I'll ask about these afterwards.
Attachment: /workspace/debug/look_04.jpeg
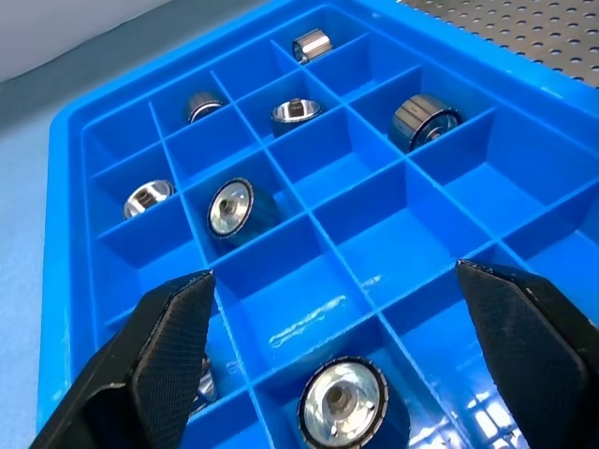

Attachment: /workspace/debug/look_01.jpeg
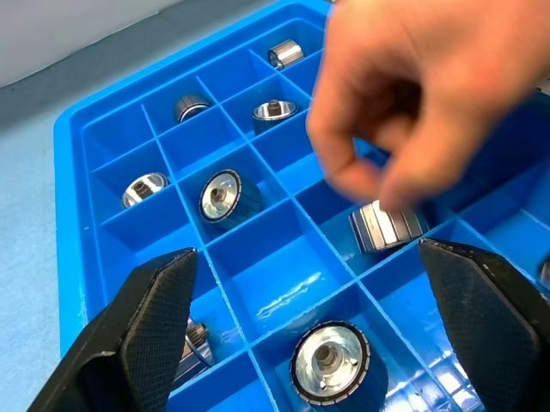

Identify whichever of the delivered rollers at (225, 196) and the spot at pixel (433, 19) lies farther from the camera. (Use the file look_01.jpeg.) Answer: delivered rollers at (225, 196)
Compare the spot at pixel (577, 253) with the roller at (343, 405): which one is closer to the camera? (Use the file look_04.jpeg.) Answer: roller at (343, 405)
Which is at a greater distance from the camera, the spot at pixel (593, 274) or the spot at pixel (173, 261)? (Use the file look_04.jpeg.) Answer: spot at pixel (173, 261)
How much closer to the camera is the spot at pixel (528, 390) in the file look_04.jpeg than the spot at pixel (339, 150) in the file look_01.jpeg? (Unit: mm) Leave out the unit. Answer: 77
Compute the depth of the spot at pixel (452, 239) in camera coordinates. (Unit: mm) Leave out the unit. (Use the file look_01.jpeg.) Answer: 161
